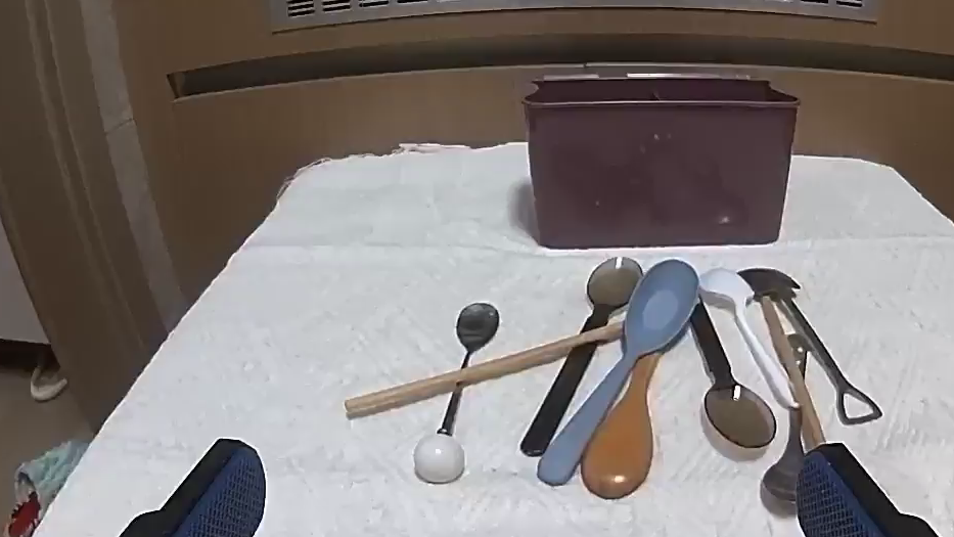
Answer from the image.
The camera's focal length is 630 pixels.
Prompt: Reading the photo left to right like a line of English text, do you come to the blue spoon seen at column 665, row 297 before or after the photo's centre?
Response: after

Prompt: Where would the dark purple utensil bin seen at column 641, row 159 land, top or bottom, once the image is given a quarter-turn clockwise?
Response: bottom

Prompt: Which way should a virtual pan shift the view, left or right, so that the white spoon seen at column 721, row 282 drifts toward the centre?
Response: right

